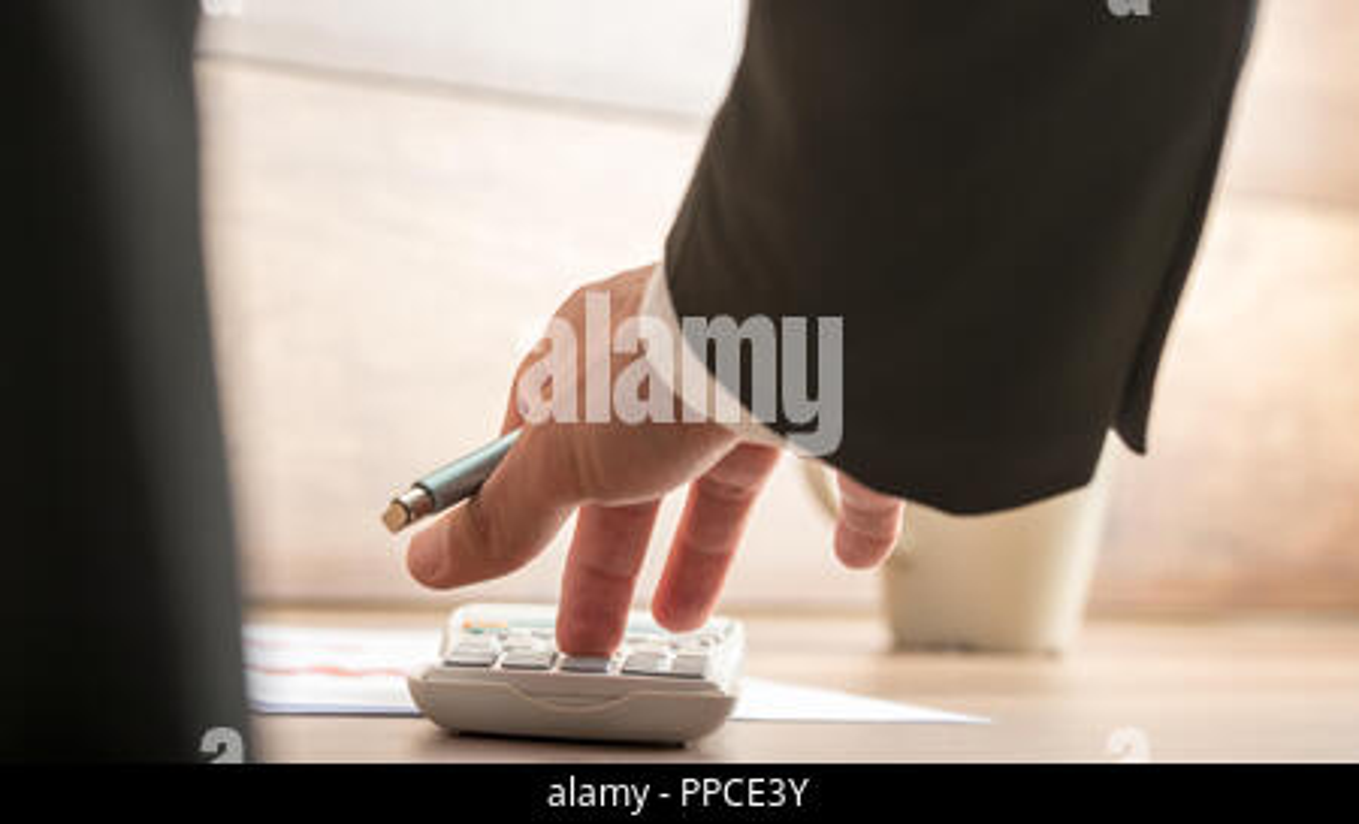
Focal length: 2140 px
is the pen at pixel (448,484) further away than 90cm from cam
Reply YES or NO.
NO.

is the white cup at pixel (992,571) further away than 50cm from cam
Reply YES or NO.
YES.

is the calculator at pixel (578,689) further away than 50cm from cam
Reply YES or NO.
YES.

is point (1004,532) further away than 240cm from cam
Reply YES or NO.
NO.

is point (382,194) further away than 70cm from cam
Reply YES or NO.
YES.

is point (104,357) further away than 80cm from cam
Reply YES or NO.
NO.

